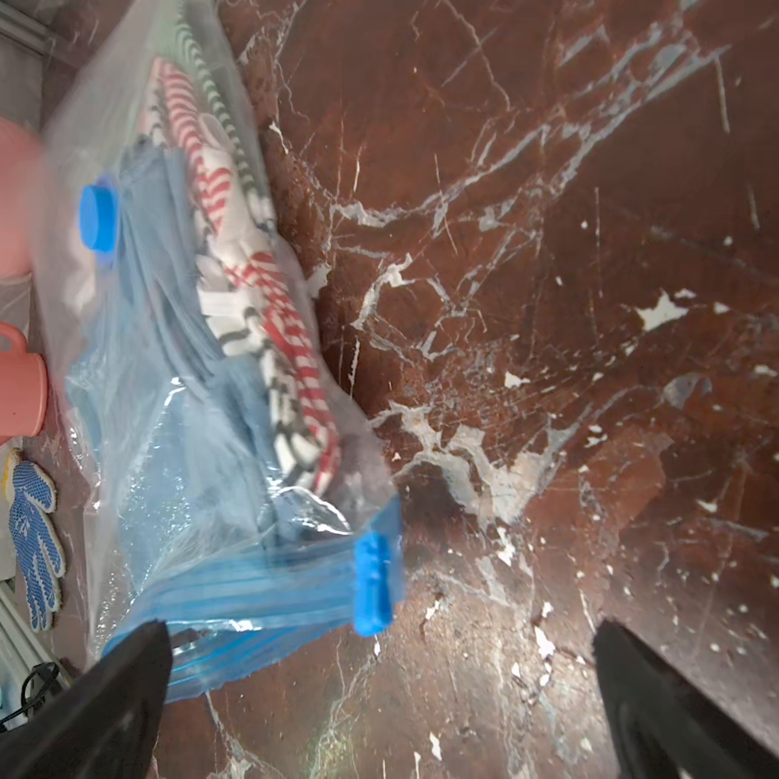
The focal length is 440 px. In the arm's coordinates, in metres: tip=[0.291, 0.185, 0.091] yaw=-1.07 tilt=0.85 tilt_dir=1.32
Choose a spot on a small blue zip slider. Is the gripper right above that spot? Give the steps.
Small blue zip slider: pixel (371, 620)
Spot straight below the gripper: (524, 557)
Offset right in the picture ≈ -0.034 m
Offset up in the picture ≈ -0.016 m
Picture right, in the arm's axes = (cos(yaw), sin(yaw)) = (cos(-1.07), sin(-1.07)) = (0.480, -0.877)
Picture up, in the arm's axes = (-sin(yaw), cos(yaw)) = (0.877, 0.480)
Move = offset right × picture right + offset up × picture up = -0.034 × (0.480, -0.877) + (-0.016) × (0.877, 0.480) = (-0.030, 0.022) m
New position = tip + move = (0.291, 0.185) + (-0.030, 0.022) = (0.261, 0.207) m
Length of the move = √((-0.030)² + 0.022²) = 0.037 m
Lined up (within 0.02 m)? 0.037 ≥ 0.02, so no
